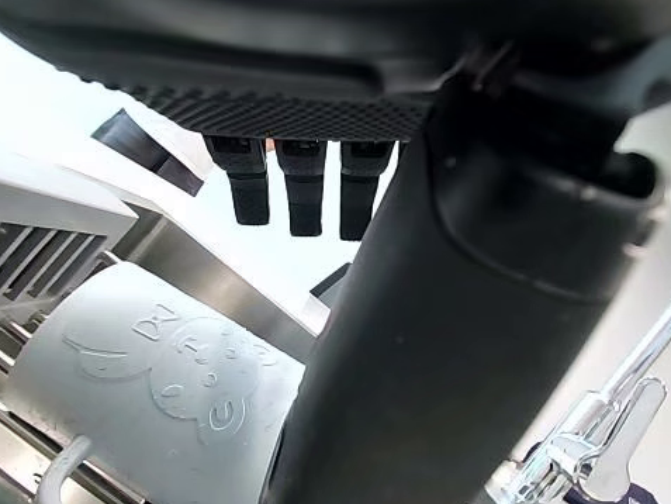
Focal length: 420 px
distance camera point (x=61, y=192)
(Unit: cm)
roughly 18.5 cm
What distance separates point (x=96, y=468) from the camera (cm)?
roughly 13.6 cm
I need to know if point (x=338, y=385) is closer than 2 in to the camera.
no
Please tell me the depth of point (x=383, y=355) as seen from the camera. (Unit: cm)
roughly 6.9 cm
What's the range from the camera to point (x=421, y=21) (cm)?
roughly 4.4 cm
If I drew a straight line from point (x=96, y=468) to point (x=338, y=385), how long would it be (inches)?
roughly 4.3 in
